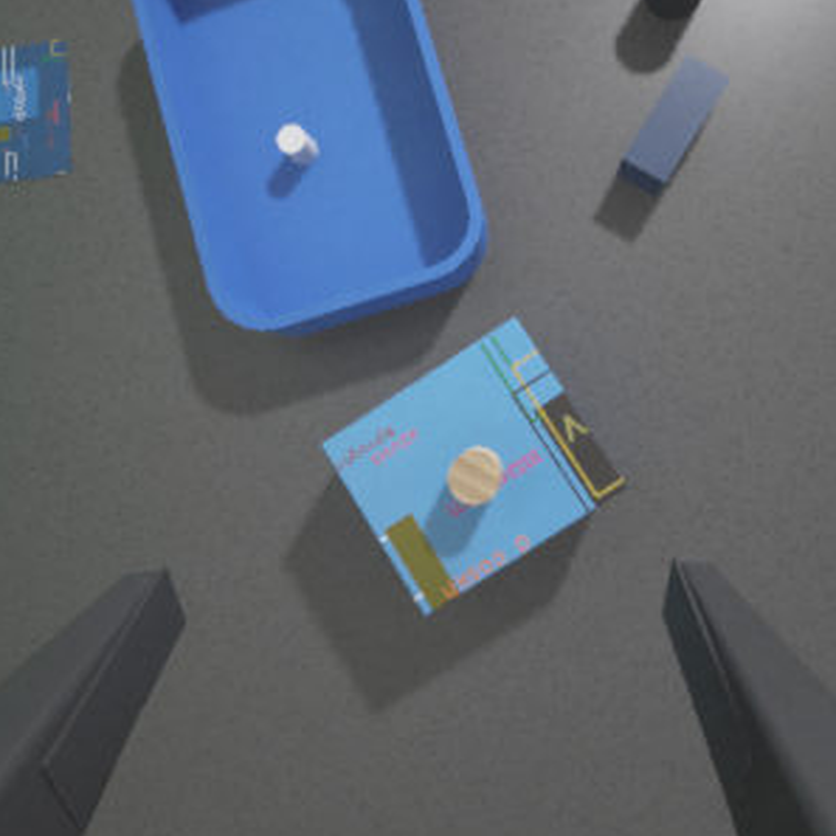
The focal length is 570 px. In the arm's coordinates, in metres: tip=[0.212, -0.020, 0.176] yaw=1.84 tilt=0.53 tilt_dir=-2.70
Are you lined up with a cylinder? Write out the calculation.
Cylinder: pixel (477, 477)
Spot straight below the gripper: (490, 467)
Error right in the image ≈ -0.006 m
Error up in the image ≈ -0.003 m
Image right, in the arm's axes = (cos(yaw), sin(yaw)) = (cos(1.84), sin(1.84)) = (-0.266, 0.964)
Image up, in the arm's axes = (-sin(yaw), cos(yaw)) = (-0.964, -0.266)
Move = error right · image right + error up · image up = -0.006 · (-0.266, 0.964) + (-0.003) · (-0.964, -0.266) = (0.004, -0.005) m
Goal = tip + move = (0.212, -0.020) + (0.004, -0.005) = (0.216, -0.025) m
Length of the move = √(0.004² + (-0.005)²) = 0.006 m
Lined up (within 0.02 m)? 0.006 < 0.02, so yes
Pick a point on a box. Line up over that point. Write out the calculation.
Box: pixel (460, 418)
Spot straight below the gripper: (490, 467)
Error right in the image ≈ -0.016 m
Error up in the image ≈ 0.021 m
Image right, in the arm's axes = (cos(yaw), sin(yaw)) = (cos(1.84), sin(1.84)) = (-0.266, 0.964)
Image up, in the arm's axes = (-sin(yaw), cos(yaw)) = (-0.964, -0.266)
Move = error right · image right + error up · image up = -0.016 · (-0.266, 0.964) + 0.021 · (-0.964, -0.266) = (-0.016, -0.021) m
Goal = tip + move = (0.212, -0.020) + (-0.016, -0.021) = (0.196, -0.041) m
Length of the move = √((-0.016)² + (-0.021)²) = 0.026 m
Lined up before moving (within 0.02 m)? 0.026 ≥ 0.02, so no
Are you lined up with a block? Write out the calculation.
Block: pixel (671, 125)
Spot straight below the gripper: (490, 467)
Error right in the image ≈ 0.093 m
Error up in the image ≈ 0.169 m
Image right, in the arm's axes = (cos(yaw), sin(yaw)) = (cos(1.84), sin(1.84)) = (-0.266, 0.964)
Image up, in the arm's axes = (-sin(yaw), cos(yaw)) = (-0.964, -0.266)
Move = error right · image right + error up · image up = 0.093 · (-0.266, 0.964) + 0.169 · (-0.964, -0.266) = (-0.188, 0.045) m
Goal = tip + move = (0.212, -0.020) + (-0.188, 0.045) = (0.024, 0.025) m
Length of the move = √((-0.188)² + 0.045²) = 0.193 m
Lined up (within 0.02 m)? 0.193 ≥ 0.02, so no
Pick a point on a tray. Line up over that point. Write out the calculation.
Tray: pixel (325, 60)
Spot straight below the gripper: (490, 467)
Error right in the image ≈ -0.100 m
Error up in the image ≈ 0.230 m
Image right, in the arm's axes = (cos(yaw), sin(yaw)) = (cos(1.84), sin(1.84)) = (-0.266, 0.964)
Image up, in the arm's axes = (-sin(yaw), cos(yaw)) = (-0.964, -0.266)
Move = error right · image right + error up · image up = -0.100 · (-0.266, 0.964) + 0.230 · (-0.964, -0.266) = (-0.195, -0.158) m
Goal = tip + move = (0.212, -0.020) + (-0.195, -0.158) = (0.017, -0.178) m
Length of the move = √((-0.195)² + (-0.158)²) = 0.251 m
Lined up before moving (within 0.02 m)? 0.251 ≥ 0.02, so no
